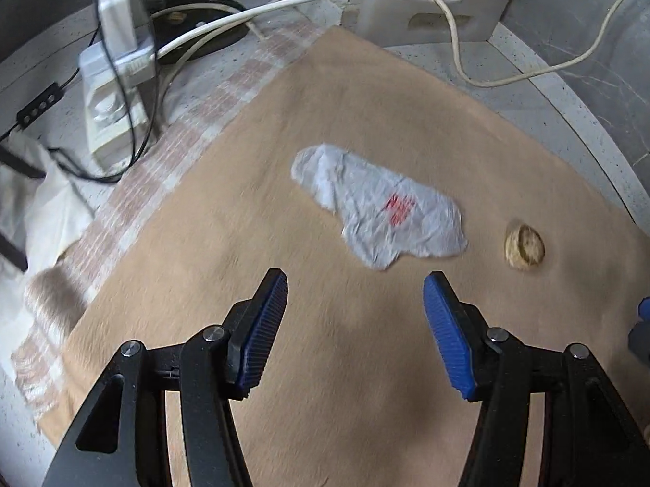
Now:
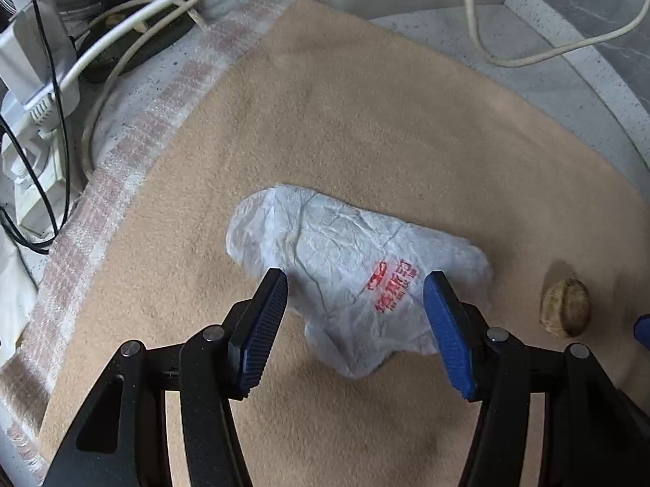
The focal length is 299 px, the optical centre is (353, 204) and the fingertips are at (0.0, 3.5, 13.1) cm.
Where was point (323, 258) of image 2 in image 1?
[360, 185]
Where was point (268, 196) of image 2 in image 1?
[319, 148]
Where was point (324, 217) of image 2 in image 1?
[357, 164]
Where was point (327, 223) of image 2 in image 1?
[360, 167]
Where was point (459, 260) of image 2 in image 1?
[440, 201]
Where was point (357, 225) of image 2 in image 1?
[378, 171]
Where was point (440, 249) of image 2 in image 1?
[428, 193]
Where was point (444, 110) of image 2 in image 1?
[435, 113]
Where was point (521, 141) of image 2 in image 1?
[490, 139]
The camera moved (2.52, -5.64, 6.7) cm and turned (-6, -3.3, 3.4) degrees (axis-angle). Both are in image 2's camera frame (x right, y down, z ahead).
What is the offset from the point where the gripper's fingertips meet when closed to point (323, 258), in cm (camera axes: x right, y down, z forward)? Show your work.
Same point in image 1: (360, 185)
Lens distortion: small
With the camera's turn undone = (360, 185) rotated by (6, 3.3, -3.4) degrees = (375, 152)
Shift in y = 152 - 258 = -106 px
Pixels from centre = 152 - 204 = -52 px
Depth = (focal length × move down - pixels from centre × move ahead) / shift = (299 × (-5.64) - (-52) × 6.7) / (-106) = (-1686.36 - (-348.4)) / (-106) = -1337.96 / (-106) = 12.6 cm
Right of the camera = (x - centre x) × depth / focal length = (323 - 353) × 12.6 / 299 = -1.3 cm
Down from the camera = (y - centre y) × depth / focal length = (258 - 204) × 12.6 / 299 = 2.3 cm
Offset = (right, down, depth) - fingertips = (-1.3, 2.3, 12.6) - (0.0, 3.5, 13.1) = (-1.3, -1.2, -0.5) cm
Is that point where the fingertips would close? maybe
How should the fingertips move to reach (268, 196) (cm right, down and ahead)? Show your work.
Same point in image 1: (319, 148)
Lens distortion: small
With the camera's turn undone = (319, 148) rotated by (6, 3.3, -3.4) degrees = (331, 117)
Shift in y = 117 - 196 = -79 px
Pixels from centre = 117 - 204 = -87 px
Depth = (focal length × move down - pixels from centre × move ahead) / shift = (299 × (-5.64) - (-87) × 6.7) / (-79) = (-1686.36 - (-582.9)) / (-79) = -1103.46 / (-79) = 14.0 cm
Right of the camera ≈ -4.2 cm
Down from the camera ≈ -0.4 cm
Offset = (right, down, depth) - fingertips = (-4.2, -0.4, 14.0) - (0.0, 3.5, 13.1) = (-4.2, -3.9, 0.9) cm
Is that point where the fingertips would close? no
